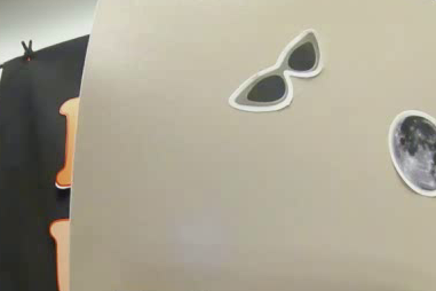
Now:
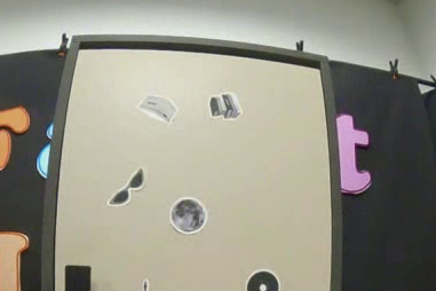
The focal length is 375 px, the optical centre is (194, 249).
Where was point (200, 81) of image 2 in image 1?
out of view
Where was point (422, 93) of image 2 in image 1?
out of view
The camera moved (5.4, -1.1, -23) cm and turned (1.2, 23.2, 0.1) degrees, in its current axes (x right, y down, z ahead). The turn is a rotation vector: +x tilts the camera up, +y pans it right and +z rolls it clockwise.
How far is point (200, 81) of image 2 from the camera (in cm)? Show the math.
In image 1: out of view, so can't triangulate
Depth by eye ≈ 45.4 cm
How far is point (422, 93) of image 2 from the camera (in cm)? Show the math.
In image 1: out of view, so can't triangulate
Depth by eye ≈ 114.3 cm
